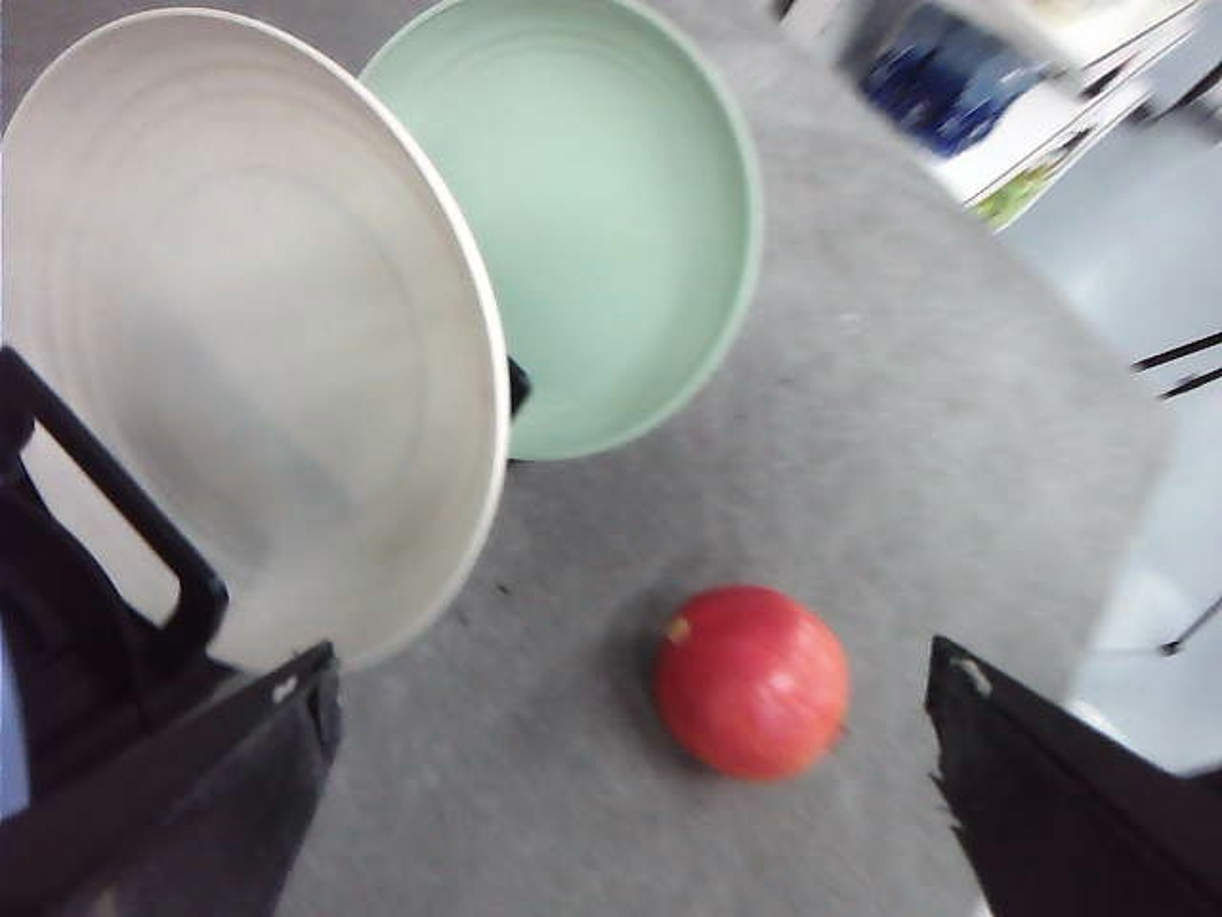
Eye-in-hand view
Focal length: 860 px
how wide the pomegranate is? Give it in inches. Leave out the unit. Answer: 3.2
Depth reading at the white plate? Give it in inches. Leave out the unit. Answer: 12.5
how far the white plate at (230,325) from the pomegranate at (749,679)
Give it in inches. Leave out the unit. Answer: 9.4
